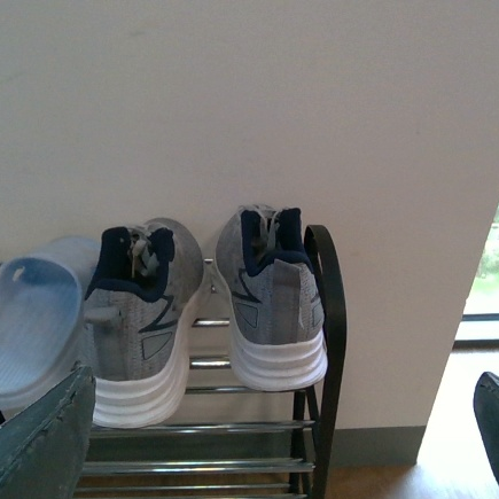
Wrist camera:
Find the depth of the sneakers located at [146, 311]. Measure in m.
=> 0.334 metres
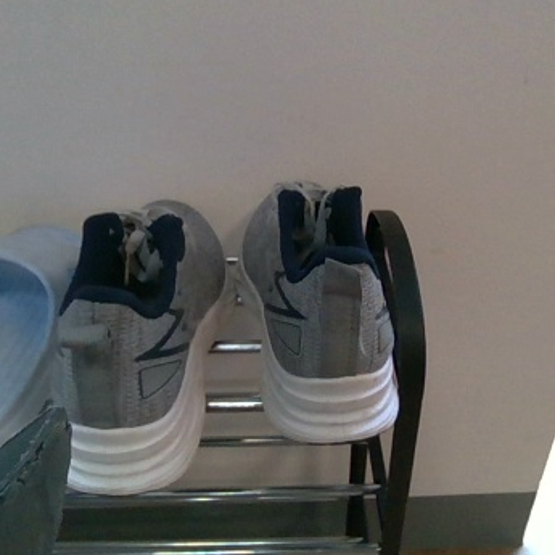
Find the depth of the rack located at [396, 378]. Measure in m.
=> 0.358 metres
